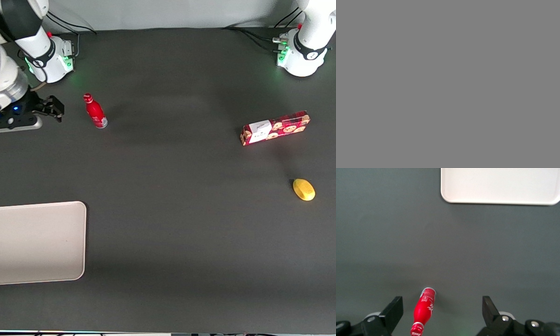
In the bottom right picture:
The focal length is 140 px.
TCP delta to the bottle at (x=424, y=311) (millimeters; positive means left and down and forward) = +60, +134, +197
